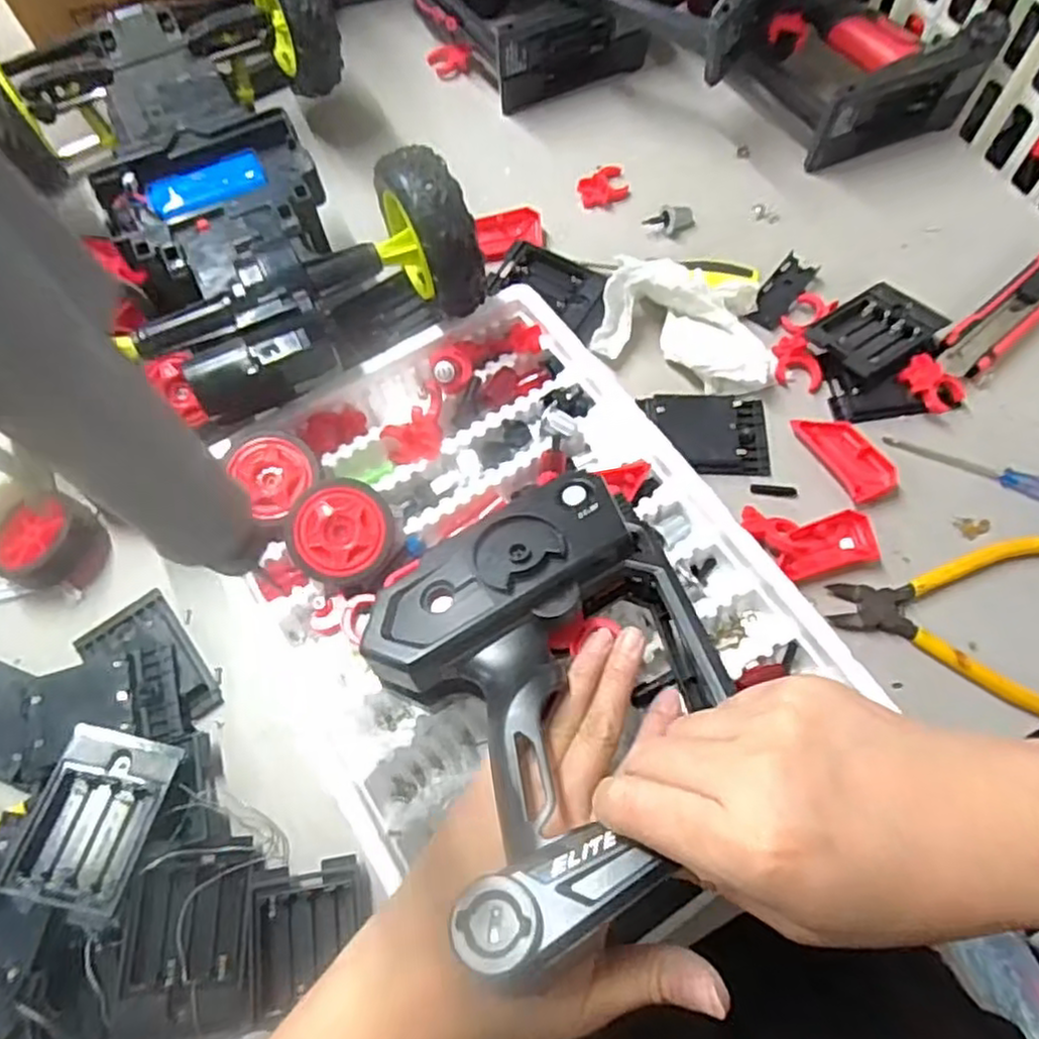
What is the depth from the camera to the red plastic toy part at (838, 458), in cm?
45.2
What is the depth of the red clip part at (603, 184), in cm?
54.9
